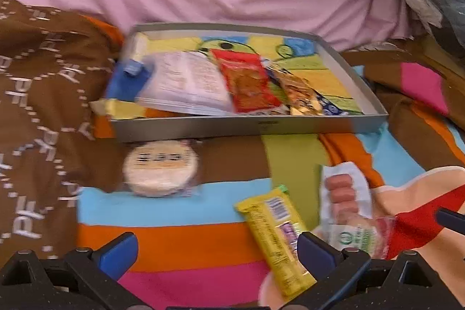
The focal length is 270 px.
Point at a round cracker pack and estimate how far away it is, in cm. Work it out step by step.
Position in the image: (161, 170)
Edges: (123, 174), (198, 163)
Apparent size = √((198 − 123)² + (174 − 163)²) = 76 px
Real size ≈ 7.7 cm
Distance = focal length × real size / apparent size = 270 × 7.7 / 76 = 27.4 cm
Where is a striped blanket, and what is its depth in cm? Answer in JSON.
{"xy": [179, 246], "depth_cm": 22.7}
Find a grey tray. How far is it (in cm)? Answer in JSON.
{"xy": [250, 129], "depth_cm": 28.9}
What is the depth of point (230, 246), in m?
0.240
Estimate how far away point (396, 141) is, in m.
0.319
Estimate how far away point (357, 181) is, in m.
0.274
